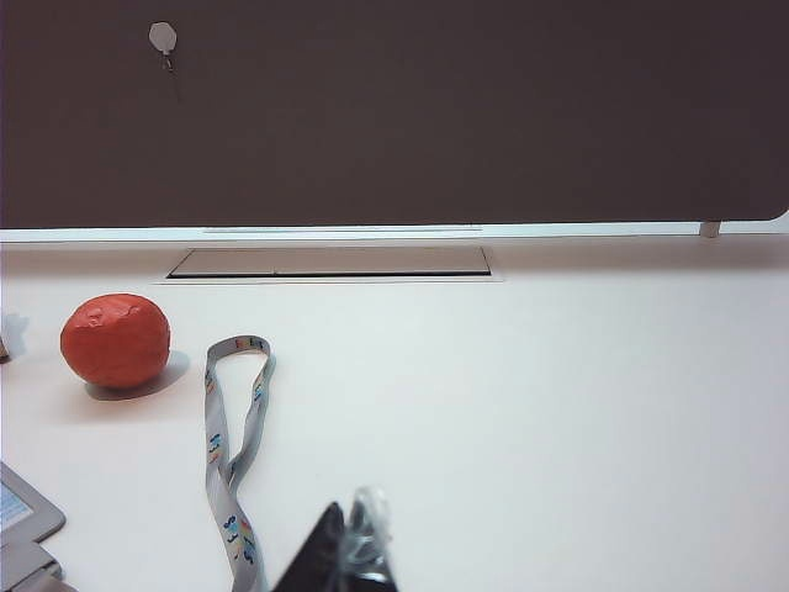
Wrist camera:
remaining end effector advance to the card at x=19, y=508?
Answer: 14.0 cm
Check whether the lanyard at x=217, y=447 sits less than 50 cm away from the jaw tips. (yes/no)
Answer: yes
How far must the arm move sideways so the gripper is aligned with the card at x=19, y=508?
Answer: 21.0 cm left
